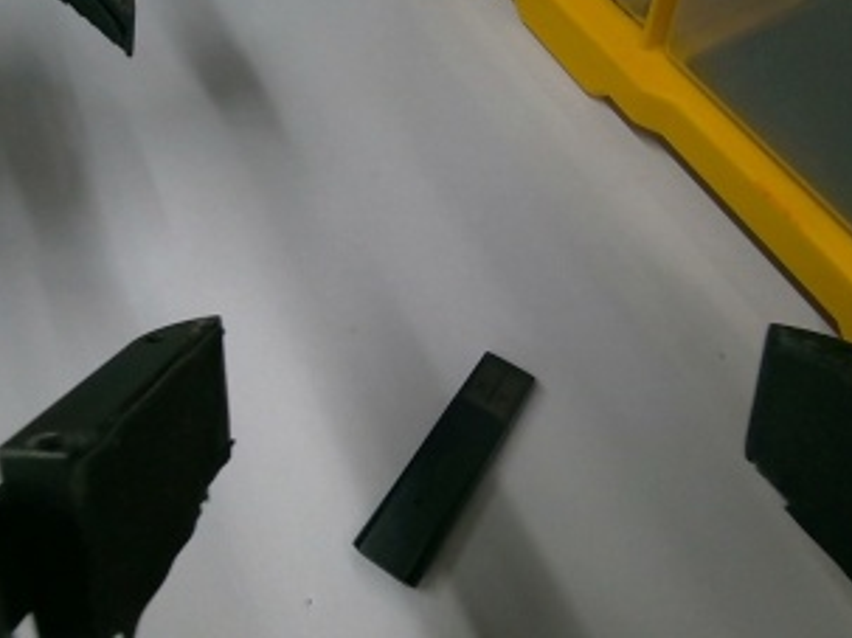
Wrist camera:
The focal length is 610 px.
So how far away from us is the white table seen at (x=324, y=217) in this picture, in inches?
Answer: 8 inches
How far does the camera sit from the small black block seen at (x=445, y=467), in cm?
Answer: 15 centimetres
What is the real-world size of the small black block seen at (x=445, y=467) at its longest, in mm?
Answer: 61 millimetres
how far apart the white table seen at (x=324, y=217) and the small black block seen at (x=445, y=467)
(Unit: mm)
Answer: 95 millimetres
